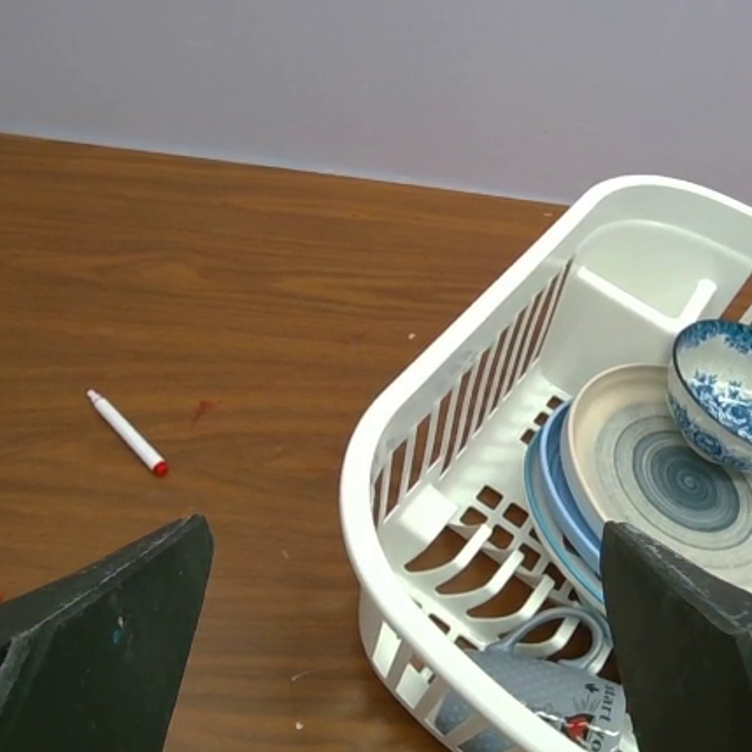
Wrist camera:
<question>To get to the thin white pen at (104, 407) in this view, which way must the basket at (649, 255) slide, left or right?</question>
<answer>Left</answer>
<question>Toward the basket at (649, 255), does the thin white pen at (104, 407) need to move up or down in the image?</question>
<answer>Up</answer>
